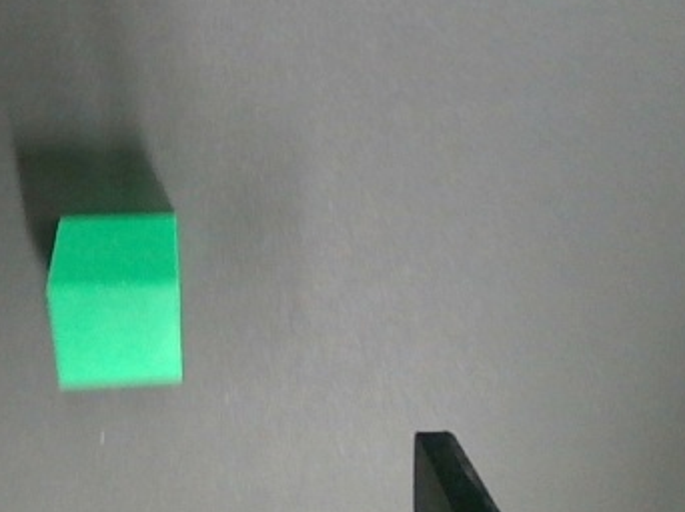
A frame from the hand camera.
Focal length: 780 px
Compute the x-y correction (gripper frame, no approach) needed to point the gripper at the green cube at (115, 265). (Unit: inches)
Go 0.9in left and 1.5in up.
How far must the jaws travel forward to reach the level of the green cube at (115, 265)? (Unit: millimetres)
51mm or so.
